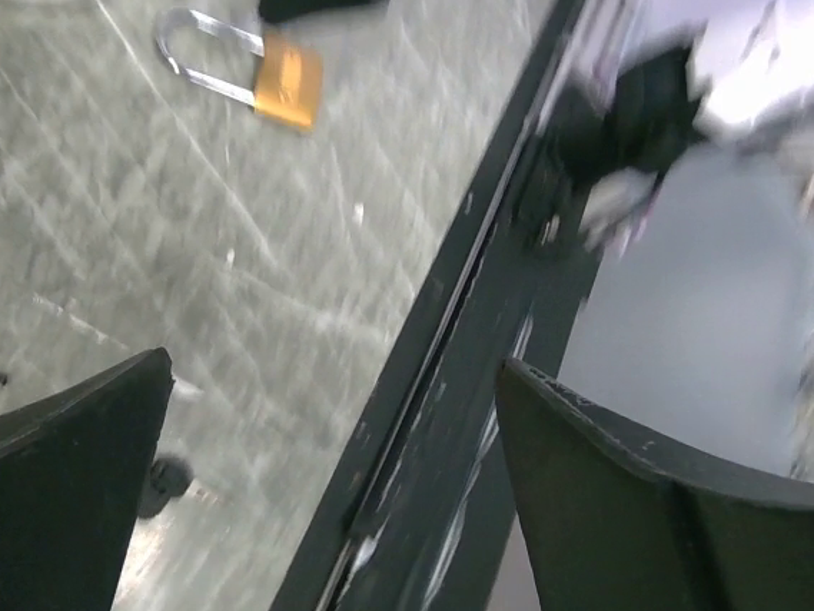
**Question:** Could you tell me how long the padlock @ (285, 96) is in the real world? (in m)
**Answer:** ~0.115 metres

